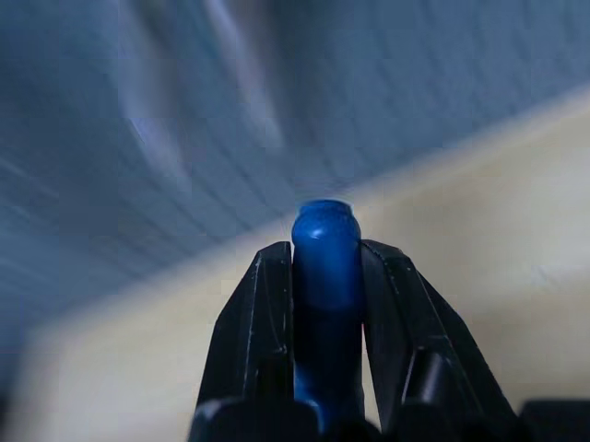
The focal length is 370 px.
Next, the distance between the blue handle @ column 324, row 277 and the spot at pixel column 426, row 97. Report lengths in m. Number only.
0.158
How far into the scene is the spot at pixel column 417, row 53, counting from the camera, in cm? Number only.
18.3
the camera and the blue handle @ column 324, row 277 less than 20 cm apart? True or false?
True.
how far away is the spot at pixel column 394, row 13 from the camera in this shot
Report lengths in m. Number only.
0.165
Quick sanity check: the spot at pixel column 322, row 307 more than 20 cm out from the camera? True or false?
False.
